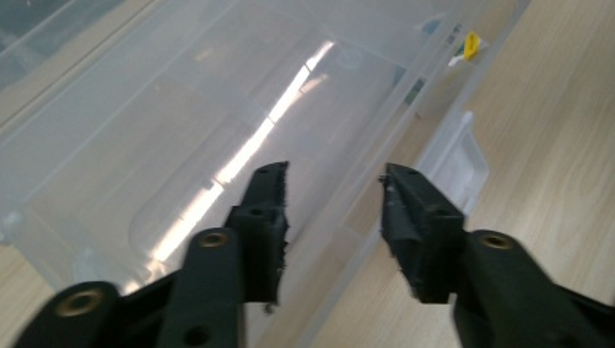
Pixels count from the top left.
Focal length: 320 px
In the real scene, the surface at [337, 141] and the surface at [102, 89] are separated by 239 mm, point to point.
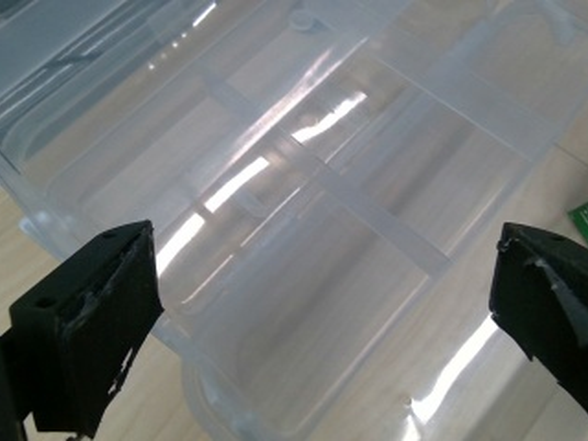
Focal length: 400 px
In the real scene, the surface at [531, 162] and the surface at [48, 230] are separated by 394 mm, point to point.
